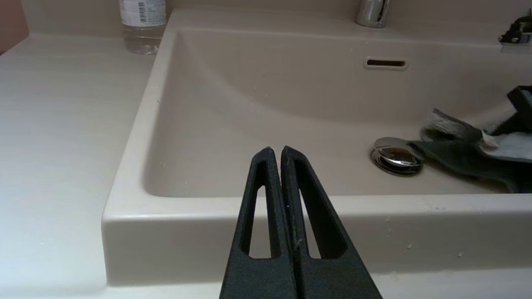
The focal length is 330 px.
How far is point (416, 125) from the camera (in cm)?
51.9
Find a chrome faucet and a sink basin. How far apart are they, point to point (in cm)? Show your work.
Chrome faucet: pixel (375, 18), depth: about 51.1 cm
Sink basin: pixel (314, 84), depth: about 48.6 cm
Gap in the image plane: about 14.8 cm
Depth gap = 51.1 - 48.6 = 2.5 cm
Straight-line distance = sqrt(gap in the image plane^2 + depth gap^2) = sqrt(14.8^2 + 2.5^2) = 15.0 cm
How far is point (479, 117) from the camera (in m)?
0.52
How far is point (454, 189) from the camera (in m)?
0.40
